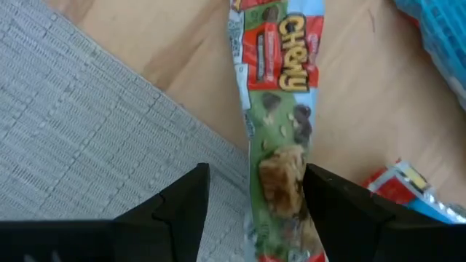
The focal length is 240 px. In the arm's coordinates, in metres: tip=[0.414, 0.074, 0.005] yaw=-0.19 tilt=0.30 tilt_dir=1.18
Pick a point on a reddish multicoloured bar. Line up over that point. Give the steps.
Reddish multicoloured bar: at (280, 124)
Going straight down, the gripper lands at: (256, 172)
Offset right in the image ≈ 0.007 m
Offset up in the image ≈ 0.023 m
Image right, in the arm's axes = (cos(yaw), sin(yaw)) = (cos(-0.19), sin(-0.19)) = (0.982, -0.189)
Image up, in the arm's axes = (-sin(yaw), cos(yaw)) = (0.189, 0.982)
Move = offset right × image right + offset up × image up = 0.007 × (0.982, -0.189) + 0.023 × (0.189, 0.982) = (0.011, 0.021) m
Target = tip + move = (0.414, 0.074) + (0.011, 0.021) = (0.425, 0.095) m
Distance to move = √(0.011² + 0.021²) = 0.024 m
Lined up already (within 0.02 m)? 0.024 ≥ 0.02, so no
